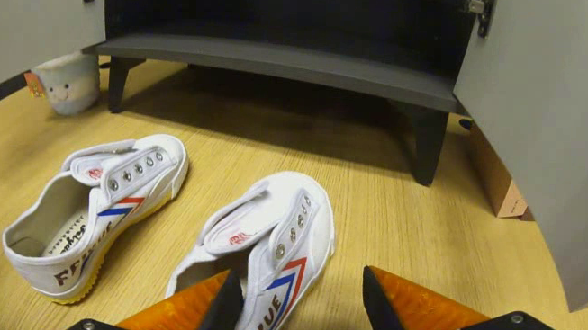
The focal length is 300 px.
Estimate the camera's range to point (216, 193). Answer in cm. 29 cm.
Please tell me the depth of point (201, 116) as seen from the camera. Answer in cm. 41 cm.
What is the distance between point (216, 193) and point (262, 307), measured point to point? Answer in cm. 17 cm.
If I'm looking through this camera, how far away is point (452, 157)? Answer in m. 0.39 m.
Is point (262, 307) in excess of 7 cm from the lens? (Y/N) Y.
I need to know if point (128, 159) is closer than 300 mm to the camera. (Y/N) Y.
